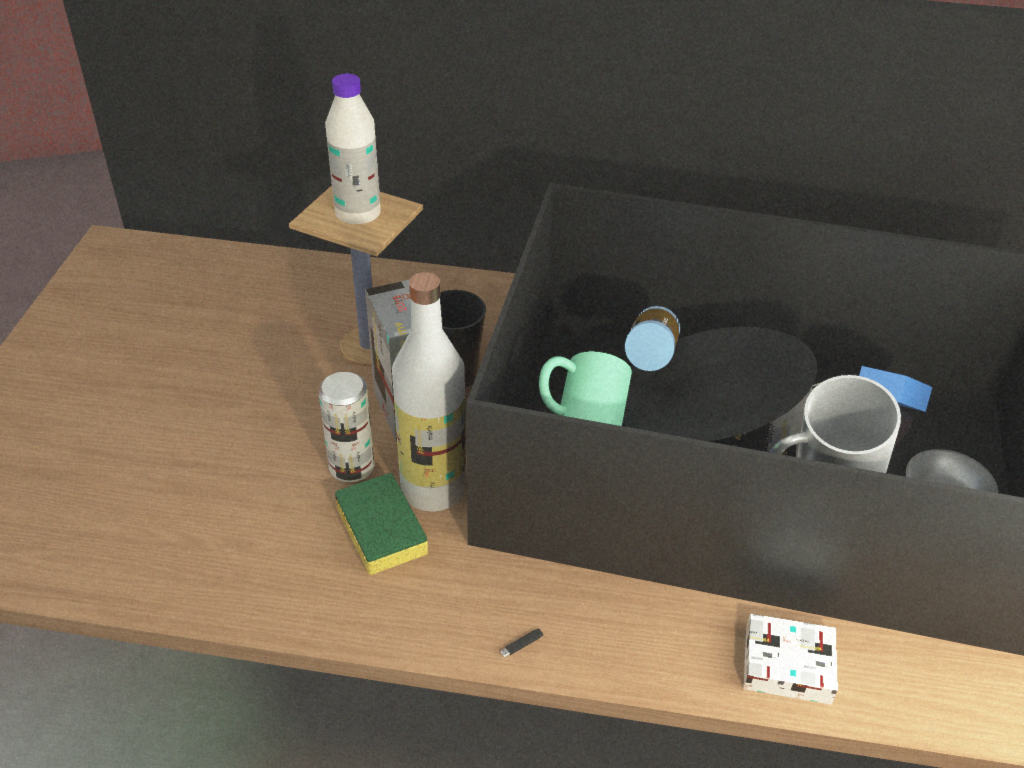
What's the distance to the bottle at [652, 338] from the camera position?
~1.193 metres.
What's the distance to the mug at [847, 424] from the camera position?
~1.143 metres.
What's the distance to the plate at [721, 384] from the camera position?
~1.230 metres.
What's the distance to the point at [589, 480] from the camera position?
~1.097 metres.
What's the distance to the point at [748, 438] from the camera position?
~1.298 metres.
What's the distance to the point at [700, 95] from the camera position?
~1.450 metres.
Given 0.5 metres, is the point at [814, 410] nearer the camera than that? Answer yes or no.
No.
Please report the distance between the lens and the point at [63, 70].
~3.169 metres.
